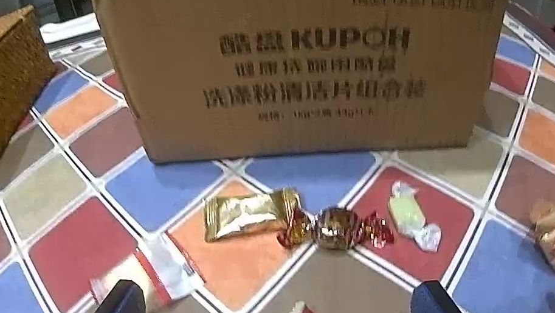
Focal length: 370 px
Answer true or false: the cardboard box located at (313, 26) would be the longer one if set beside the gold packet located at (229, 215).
True.
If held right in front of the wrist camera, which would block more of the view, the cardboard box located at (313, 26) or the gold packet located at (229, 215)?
The cardboard box.
